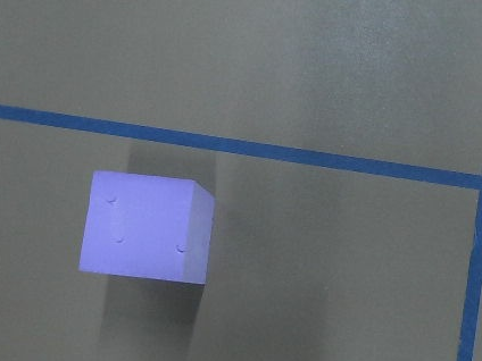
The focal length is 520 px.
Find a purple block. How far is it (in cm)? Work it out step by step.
Position in the image: (148, 221)
Edge pixels: (86, 220), (209, 233)
Apparent span = sqrt((209 - 86)^2 + (233 - 220)^2) = 124 px
Actual span ≈ 7.8 cm
Distance from the camera = focal length * actual span / apparent span = 520 * 7.8 / 124 = 32.7 cm
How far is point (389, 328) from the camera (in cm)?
35.2
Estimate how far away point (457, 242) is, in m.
0.356
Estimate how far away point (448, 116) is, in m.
0.367
